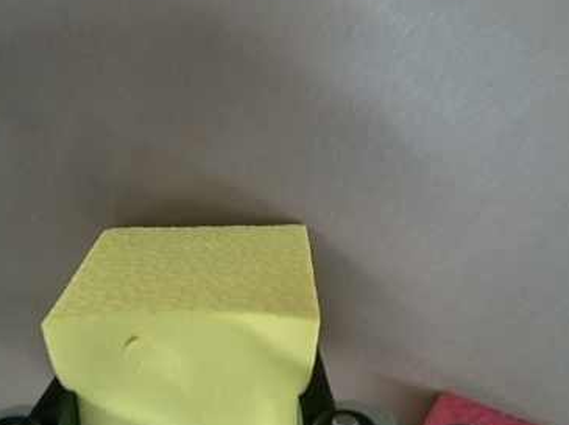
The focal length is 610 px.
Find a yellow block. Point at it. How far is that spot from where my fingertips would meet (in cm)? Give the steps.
Where the fingertips would meet: pixel (194, 371), depth ≈ 16.4 cm
Yellow block: pixel (180, 332), depth ≈ 12.7 cm
Forward = object depth − fingertip depth = 12.7 − 16.4 = -3.7 cm
Right of the fingertips ≈ -0.1 cm
Down from the fingertips ≈ -2.2 cm
Total distance = √(forward² + right² + down²) = √((-3.7)² + (-0.1)² + (-2.2)²) = 4.3 cm
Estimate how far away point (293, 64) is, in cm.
17.1
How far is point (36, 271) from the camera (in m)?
0.187
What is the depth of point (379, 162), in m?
0.176
